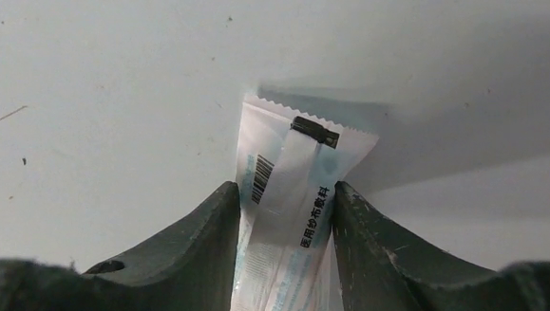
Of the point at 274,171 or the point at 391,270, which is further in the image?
the point at 274,171

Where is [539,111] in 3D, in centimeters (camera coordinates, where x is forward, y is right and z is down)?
(13.6, 9.1, -1.5)

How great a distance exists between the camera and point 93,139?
0.15 meters

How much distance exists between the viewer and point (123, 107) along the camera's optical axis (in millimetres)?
143

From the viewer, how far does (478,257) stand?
0.16 m

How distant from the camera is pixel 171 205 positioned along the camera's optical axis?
0.16 m

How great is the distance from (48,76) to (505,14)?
5.98 inches

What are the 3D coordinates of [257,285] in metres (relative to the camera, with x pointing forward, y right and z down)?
(0.149, -0.006, 0.047)

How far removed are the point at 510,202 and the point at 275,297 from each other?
94 millimetres

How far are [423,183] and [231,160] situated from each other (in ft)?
0.23

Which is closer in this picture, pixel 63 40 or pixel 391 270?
pixel 391 270

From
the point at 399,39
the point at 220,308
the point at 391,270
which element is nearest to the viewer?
the point at 391,270

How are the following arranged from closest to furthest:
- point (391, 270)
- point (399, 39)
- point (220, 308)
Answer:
point (391, 270) < point (220, 308) < point (399, 39)

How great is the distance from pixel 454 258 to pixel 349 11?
0.269 ft

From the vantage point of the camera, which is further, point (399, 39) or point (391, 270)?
point (399, 39)

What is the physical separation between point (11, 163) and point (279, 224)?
0.10 m

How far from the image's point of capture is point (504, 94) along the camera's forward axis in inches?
5.30

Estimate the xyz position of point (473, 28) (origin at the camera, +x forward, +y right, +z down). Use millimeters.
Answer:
(127, 64, -41)

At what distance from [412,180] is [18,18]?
145 millimetres

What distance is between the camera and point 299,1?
0.13m

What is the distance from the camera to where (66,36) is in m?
0.13

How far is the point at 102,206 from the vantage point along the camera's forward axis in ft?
0.52

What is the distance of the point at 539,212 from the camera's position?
0.15m
